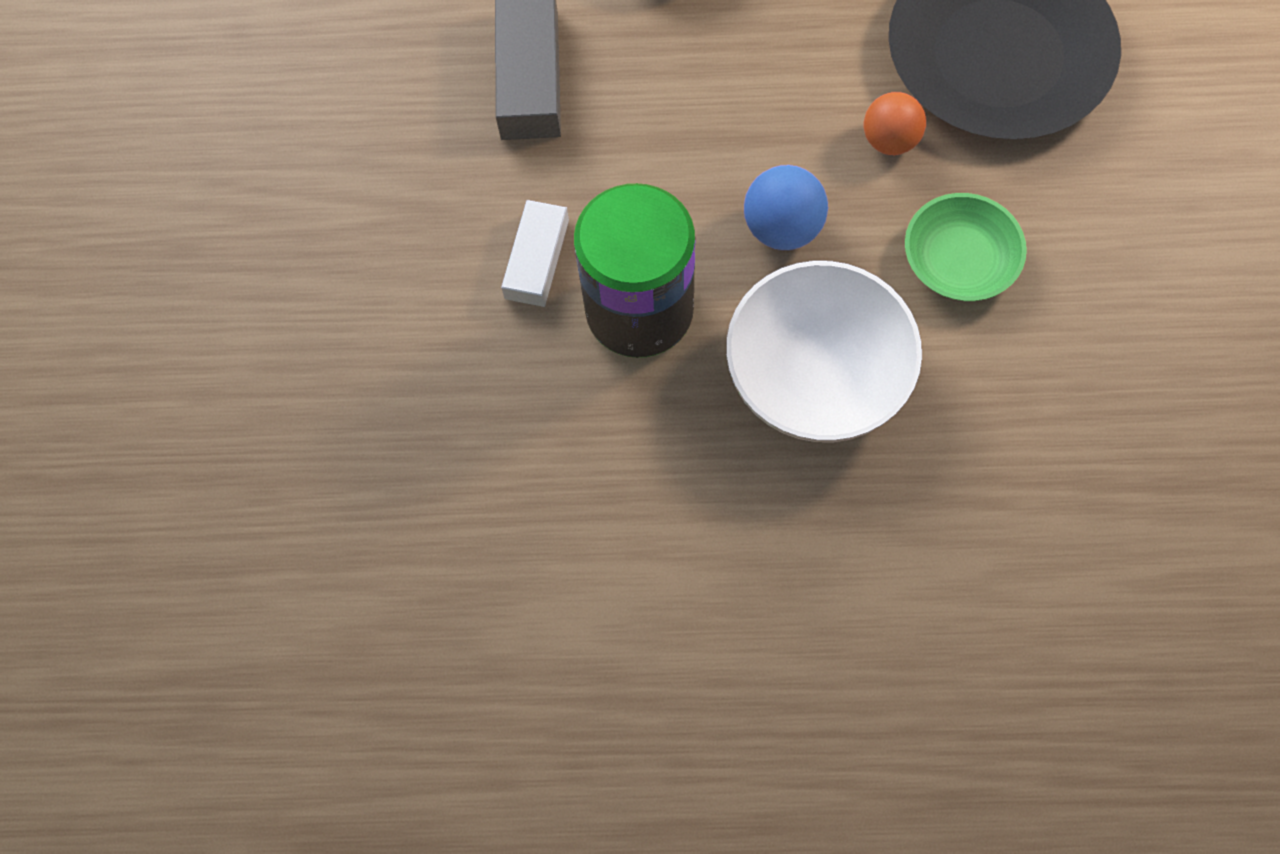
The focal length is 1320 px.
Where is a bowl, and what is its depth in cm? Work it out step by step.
Location: (965, 246)
Edge pixels: (905, 246), (1025, 246)
Apparent size = 1025 - 905 = 120 px
Real size: about 8.1 cm
Distance = focal length * real size / apparent size = 1320 * 8.1 / 120 = 89.1 cm
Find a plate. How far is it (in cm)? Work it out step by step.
Location: (1006, 61)
Edge pixels: (896, 69), (1118, 69)
Apparent size = 1118 - 896 = 222 px
Real size: about 15.6 cm
Distance = focal length * real size / apparent size = 1320 * 15.6 / 222 = 92.8 cm
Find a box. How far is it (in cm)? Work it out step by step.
Location: (527, 69)
Edge pixels: (495, 70), (558, 68)
Apparent size = sqrt((558 - 495)^2 + (70 - 68)^2) = 63 px
Real size: about 4.5 cm
Distance = focal length * real size / apparent size = 1320 * 4.5 / 63 = 94.3 cm
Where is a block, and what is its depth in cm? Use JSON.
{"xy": [535, 253], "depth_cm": 90.1}
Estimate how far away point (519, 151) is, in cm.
95.1
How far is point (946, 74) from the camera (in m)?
0.958
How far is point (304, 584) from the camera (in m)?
0.847
